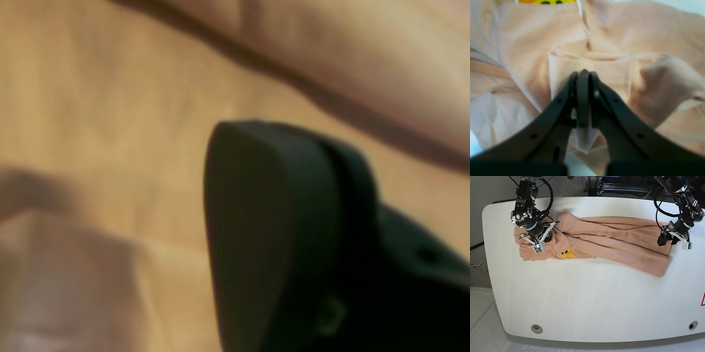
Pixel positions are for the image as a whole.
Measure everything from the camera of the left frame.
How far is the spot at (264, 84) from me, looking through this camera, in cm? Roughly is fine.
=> around 15 centimetres
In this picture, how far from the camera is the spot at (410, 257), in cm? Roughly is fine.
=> around 8 centimetres
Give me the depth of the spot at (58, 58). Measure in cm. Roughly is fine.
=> around 12 centimetres
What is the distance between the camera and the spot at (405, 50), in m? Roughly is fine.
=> around 0.17 metres
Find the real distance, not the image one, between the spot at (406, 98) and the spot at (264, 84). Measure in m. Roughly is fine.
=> around 0.04 metres
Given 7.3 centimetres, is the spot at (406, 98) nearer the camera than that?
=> no
